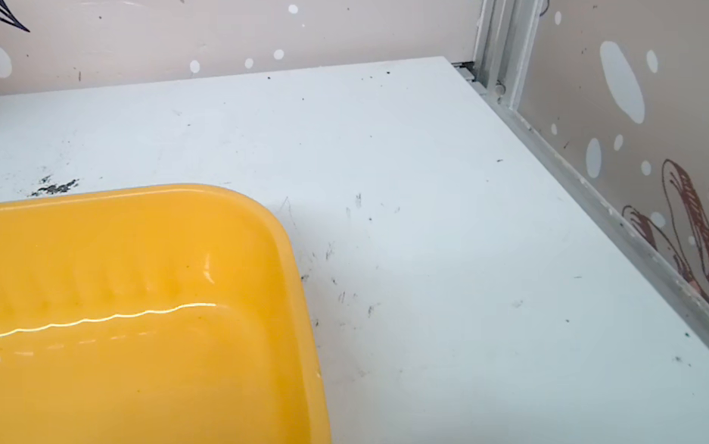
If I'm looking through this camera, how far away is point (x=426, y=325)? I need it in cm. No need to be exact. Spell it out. Twenty-five centimetres.
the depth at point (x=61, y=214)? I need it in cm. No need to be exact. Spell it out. Twenty-one centimetres.
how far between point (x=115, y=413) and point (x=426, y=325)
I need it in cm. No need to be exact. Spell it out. Fourteen centimetres.
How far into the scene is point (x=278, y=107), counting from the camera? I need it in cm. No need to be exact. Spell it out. Forty-one centimetres.
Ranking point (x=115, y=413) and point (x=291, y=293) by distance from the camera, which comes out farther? Point (x=115, y=413).
